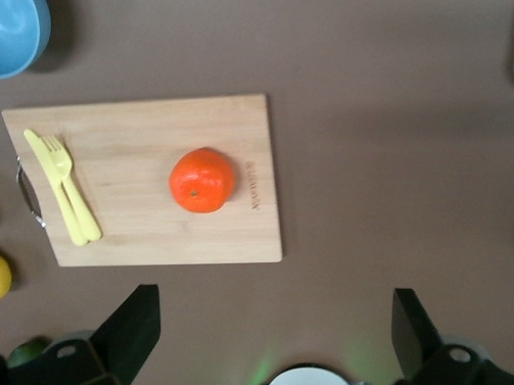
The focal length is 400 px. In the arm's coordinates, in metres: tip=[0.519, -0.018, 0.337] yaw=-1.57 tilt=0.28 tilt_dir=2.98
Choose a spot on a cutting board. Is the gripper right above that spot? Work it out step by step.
Cutting board: at (127, 145)
Where the gripper would land: (305, 111)
Gap right in the picture ≈ -0.224 m
Gap up in the picture ≈ -0.040 m
Picture right, in the arm's axes = (cos(yaw), sin(yaw)) = (cos(-1.57), sin(-1.57)) = (0.001, -1.000)
Picture up, in the arm's axes = (-sin(yaw), cos(yaw)) = (1.000, 0.001)
Move = gap right · picture right + gap up · picture up = -0.224 · (0.001, -1.000) + (-0.040) · (1.000, 0.001) = (-0.040, 0.224) m
New position = tip + move = (0.519, -0.018) + (-0.040, 0.224) = (0.479, 0.206) m
Length of the move = √((-0.040)² + 0.224²) = 0.228 m
Lined up (within 0.02 m)? 0.228 ≥ 0.02, so no
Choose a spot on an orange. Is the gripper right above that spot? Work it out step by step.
Orange: at (201, 179)
Where the gripper would land: (305, 111)
Gap right in the picture ≈ -0.116 m
Gap up in the picture ≈ -0.063 m
Picture right, in the arm's axes = (cos(yaw), sin(yaw)) = (cos(-1.57), sin(-1.57)) = (0.001, -1.000)
Picture up, in the arm's axes = (-sin(yaw), cos(yaw)) = (1.000, 0.001)
Move = gap right · picture right + gap up · picture up = -0.116 · (0.001, -1.000) + (-0.063) · (1.000, 0.001) = (-0.063, 0.116) m
New position = tip + move = (0.519, -0.018) + (-0.063, 0.116) = (0.456, 0.098) m
Length of the move = √((-0.063)² + 0.116²) = 0.132 m
Lined up (within 0.02 m)? 0.132 ≥ 0.02, so no
